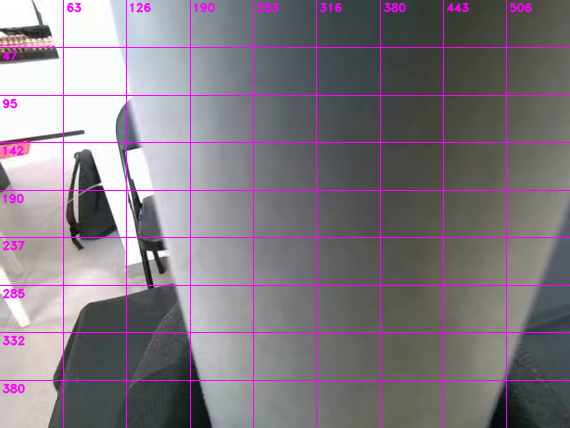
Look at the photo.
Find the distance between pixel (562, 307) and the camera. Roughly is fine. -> 26 centimetres
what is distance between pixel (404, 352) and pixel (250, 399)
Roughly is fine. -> 3 centimetres
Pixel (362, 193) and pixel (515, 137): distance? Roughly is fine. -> 2 centimetres
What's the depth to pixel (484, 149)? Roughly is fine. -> 4 centimetres
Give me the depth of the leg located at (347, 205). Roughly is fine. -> 4 centimetres
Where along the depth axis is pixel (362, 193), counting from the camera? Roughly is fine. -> 4 centimetres
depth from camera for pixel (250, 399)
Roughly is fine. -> 6 centimetres
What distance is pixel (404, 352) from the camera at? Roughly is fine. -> 5 centimetres
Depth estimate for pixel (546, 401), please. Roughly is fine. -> 6 centimetres
